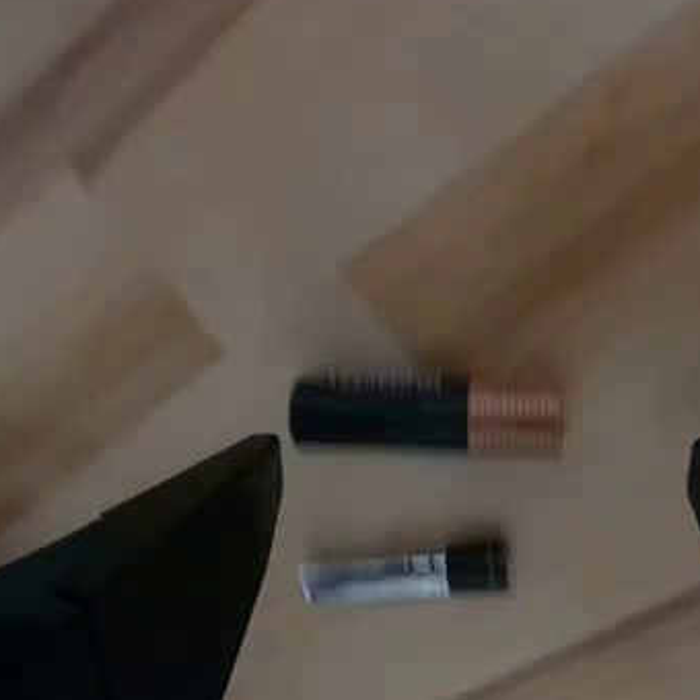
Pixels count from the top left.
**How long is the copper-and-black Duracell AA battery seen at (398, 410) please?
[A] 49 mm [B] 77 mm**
[A] 49 mm

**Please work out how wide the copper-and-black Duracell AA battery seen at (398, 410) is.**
14 mm

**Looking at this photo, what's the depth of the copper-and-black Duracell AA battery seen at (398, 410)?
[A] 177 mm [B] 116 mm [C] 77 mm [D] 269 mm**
[B] 116 mm

